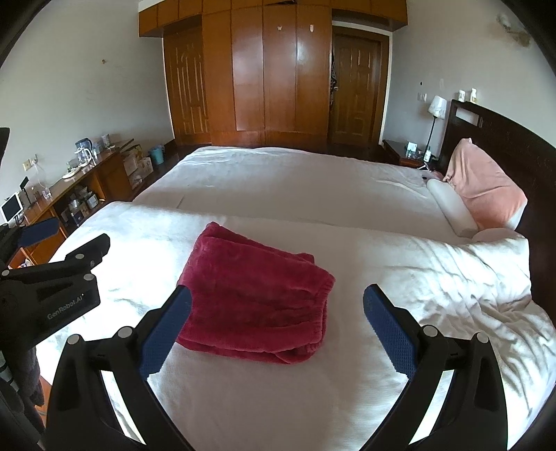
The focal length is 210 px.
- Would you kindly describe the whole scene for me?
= This is a bedroom with a large bed covered in white bedding, and a folded dark red cloth lies on it. A pink pillow rests by the dark headboard on the right, near a white lamp, while wooden doors and cabinets line the back wall. Black robotic parts are visible at the left side and along the bottom, and a wooden desk with assorted items stands on the left.
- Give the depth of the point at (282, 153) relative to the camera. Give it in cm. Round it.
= 148
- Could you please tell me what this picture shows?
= A folded dark red piece of cloth lies on a white bed in a bedroom, with black robotic gripper parts in the foreground.
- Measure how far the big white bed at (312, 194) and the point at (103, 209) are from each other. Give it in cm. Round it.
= 102
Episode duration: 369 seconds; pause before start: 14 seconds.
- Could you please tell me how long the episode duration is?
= The episode duration is 369 seconds.
